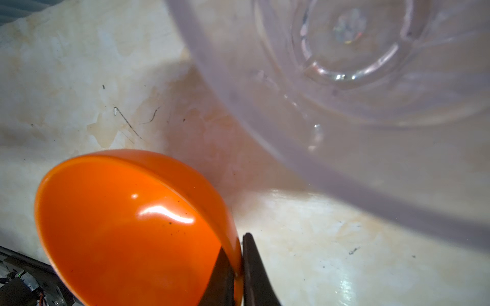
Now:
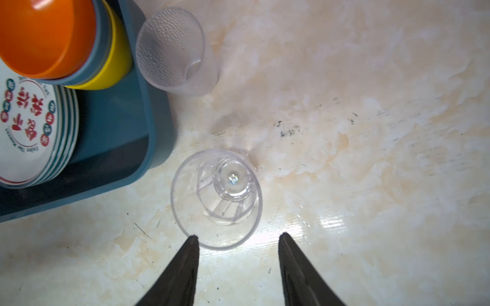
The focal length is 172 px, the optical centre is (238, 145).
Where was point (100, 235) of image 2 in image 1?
[68, 116]
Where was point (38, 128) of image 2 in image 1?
out of view
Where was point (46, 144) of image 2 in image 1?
out of view
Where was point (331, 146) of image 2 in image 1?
out of view
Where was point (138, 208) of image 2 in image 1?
[121, 79]
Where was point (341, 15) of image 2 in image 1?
out of view
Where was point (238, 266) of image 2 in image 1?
[290, 225]
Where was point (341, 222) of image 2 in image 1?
out of view
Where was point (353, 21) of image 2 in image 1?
out of view
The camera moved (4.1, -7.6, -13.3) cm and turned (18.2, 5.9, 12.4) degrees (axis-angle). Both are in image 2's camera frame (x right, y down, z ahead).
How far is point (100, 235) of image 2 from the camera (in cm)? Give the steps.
In image 1: (68, 116)
Lens distortion: small, but non-square pixels can throw off triangulation
Depth ≈ 28.5 cm
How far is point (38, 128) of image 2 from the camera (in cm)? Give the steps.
In image 1: out of view, so can't triangulate
Depth ≈ 26.0 cm
